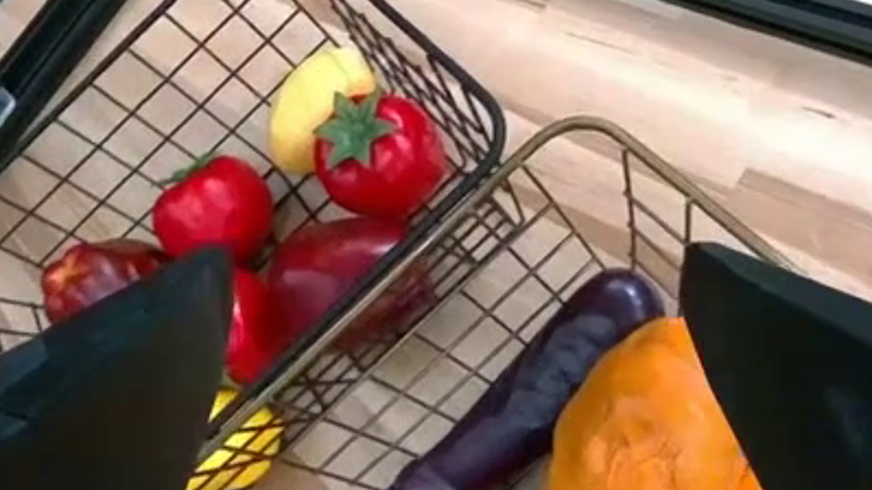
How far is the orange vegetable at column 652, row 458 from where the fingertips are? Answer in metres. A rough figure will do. Approx. 0.18m
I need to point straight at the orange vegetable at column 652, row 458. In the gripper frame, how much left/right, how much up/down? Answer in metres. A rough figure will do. 0.08m to the right / 0.13m down
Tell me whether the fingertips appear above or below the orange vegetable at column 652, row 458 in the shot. Above
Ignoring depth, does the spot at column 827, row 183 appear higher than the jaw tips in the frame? Yes
